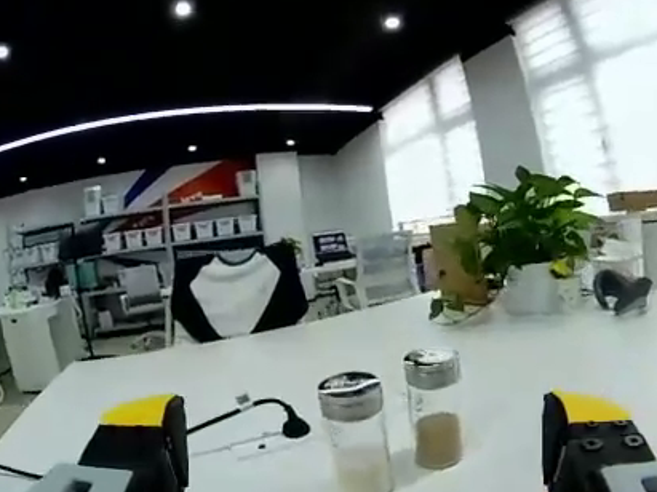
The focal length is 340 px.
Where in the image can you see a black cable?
[296,428]

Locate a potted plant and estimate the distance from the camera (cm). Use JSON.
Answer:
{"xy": [529, 235], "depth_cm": 66.0}

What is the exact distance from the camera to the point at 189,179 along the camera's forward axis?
499.0 centimetres

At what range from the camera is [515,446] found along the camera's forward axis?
10.82 inches

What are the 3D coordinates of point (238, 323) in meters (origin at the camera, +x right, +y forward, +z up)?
(-0.294, 1.046, -0.248)

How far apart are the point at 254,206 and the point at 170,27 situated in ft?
10.34

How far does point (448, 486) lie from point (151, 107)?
4519 millimetres

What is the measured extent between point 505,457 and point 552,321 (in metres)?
0.50

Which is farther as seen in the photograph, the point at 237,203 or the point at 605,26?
the point at 237,203

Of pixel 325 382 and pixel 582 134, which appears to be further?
pixel 582 134

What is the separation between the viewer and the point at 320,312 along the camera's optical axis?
13.333 feet

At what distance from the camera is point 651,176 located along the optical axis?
135.0cm

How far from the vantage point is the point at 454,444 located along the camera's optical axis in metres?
0.28

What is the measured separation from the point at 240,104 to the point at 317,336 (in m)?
3.31

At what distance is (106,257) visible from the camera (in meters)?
4.40

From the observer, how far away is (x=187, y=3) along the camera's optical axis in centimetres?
166.5

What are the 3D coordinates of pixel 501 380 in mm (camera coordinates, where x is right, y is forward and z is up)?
(262, 439, -210)

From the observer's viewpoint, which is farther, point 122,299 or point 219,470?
point 122,299

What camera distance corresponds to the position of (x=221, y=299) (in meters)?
1.08
